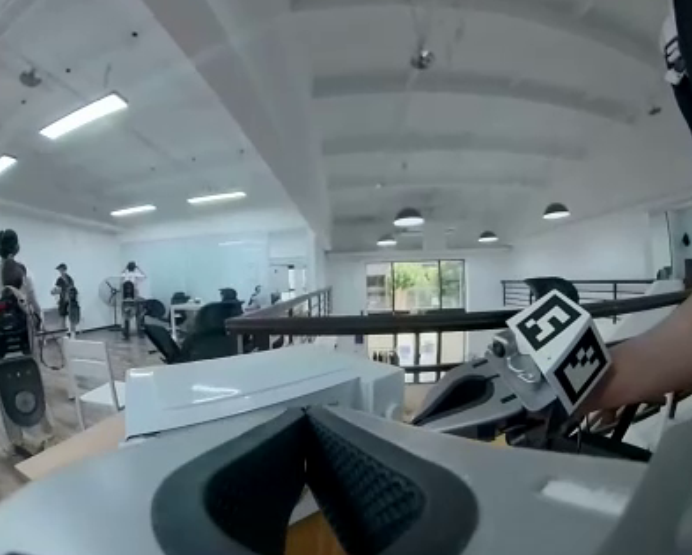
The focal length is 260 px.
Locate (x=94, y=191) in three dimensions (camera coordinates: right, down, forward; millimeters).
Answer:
(-5477, -1917, 4143)

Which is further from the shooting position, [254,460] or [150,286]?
[150,286]

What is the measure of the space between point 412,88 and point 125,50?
11.048 ft

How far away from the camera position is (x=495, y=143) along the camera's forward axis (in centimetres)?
422.7

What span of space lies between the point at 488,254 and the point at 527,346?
6195 mm

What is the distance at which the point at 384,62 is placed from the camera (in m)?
2.566

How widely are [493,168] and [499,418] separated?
6132 millimetres

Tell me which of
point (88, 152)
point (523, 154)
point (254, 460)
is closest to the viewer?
point (254, 460)

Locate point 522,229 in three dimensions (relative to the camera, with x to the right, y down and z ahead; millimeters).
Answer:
(4062, -1057, 5621)

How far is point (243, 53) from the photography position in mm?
963

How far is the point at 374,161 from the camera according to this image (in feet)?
15.577

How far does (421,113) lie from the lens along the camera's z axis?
3516 mm

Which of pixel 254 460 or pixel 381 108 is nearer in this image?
pixel 254 460

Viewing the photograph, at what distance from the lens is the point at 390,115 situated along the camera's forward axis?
139.62 inches

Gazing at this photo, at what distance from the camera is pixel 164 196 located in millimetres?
4952

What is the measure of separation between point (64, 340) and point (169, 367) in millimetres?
1593

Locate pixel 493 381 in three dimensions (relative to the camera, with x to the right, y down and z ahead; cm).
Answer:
(15.2, 10.5, 25.0)

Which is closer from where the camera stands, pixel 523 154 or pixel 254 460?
pixel 254 460

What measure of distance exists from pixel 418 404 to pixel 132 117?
4415 millimetres

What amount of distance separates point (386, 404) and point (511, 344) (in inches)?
11.29

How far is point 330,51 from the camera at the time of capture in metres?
2.355

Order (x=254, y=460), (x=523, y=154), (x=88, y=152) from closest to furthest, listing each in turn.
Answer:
(x=254, y=460) < (x=88, y=152) < (x=523, y=154)

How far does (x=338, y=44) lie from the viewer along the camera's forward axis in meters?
2.269
